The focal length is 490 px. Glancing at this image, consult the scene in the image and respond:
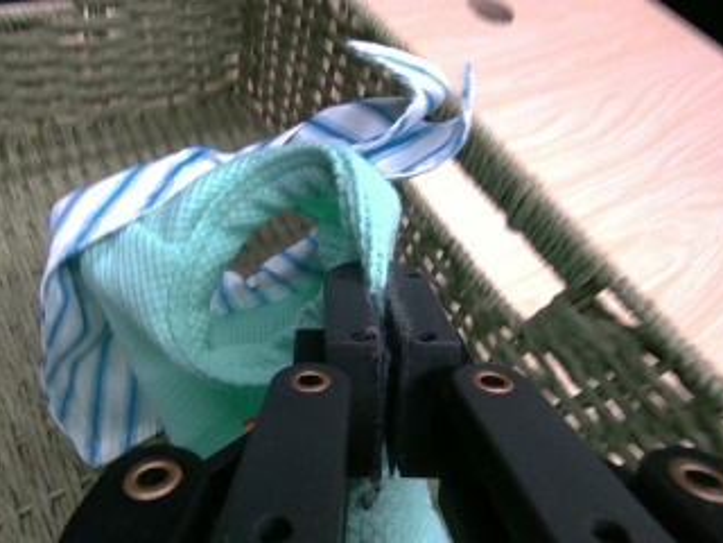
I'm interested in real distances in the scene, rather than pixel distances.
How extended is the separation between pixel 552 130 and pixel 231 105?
250 mm

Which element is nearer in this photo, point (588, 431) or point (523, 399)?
point (523, 399)

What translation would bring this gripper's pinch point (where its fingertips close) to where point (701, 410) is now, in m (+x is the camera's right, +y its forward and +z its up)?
(0.093, 0.029, -0.031)

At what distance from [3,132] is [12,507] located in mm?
190

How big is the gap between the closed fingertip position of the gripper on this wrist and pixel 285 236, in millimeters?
155

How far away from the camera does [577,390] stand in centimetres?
17.8

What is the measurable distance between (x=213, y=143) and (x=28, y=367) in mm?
157

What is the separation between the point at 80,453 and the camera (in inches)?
6.88

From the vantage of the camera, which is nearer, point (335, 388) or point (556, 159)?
point (335, 388)

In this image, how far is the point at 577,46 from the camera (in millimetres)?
491

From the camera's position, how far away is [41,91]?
24.3cm

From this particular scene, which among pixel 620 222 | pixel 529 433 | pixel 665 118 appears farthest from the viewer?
pixel 665 118

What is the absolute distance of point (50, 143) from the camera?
25.5 centimetres

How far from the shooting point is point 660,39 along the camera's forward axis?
54.9cm

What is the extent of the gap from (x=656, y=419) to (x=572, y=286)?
0.154ft

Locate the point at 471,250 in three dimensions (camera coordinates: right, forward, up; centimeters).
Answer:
(6.6, 30.4, 1.3)

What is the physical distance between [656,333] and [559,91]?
34.7 cm

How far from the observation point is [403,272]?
0.11 m

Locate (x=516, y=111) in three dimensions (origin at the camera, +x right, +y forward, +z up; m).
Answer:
(0.122, 0.399, 0.127)

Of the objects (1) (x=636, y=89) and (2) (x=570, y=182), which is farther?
(1) (x=636, y=89)

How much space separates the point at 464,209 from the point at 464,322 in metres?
0.12

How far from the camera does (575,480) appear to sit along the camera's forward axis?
0.176 ft

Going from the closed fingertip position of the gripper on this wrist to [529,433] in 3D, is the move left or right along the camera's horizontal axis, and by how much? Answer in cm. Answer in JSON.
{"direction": "right", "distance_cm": 1.9}

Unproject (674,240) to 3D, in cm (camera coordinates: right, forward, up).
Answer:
(22.2, 36.3, 2.2)

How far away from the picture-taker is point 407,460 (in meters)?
0.08

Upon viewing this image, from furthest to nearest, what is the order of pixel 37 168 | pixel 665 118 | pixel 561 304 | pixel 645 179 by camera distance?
1. pixel 665 118
2. pixel 645 179
3. pixel 37 168
4. pixel 561 304

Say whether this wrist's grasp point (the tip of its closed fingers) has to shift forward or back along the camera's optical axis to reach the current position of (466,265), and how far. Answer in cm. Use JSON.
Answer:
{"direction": "forward", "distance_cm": 8.8}
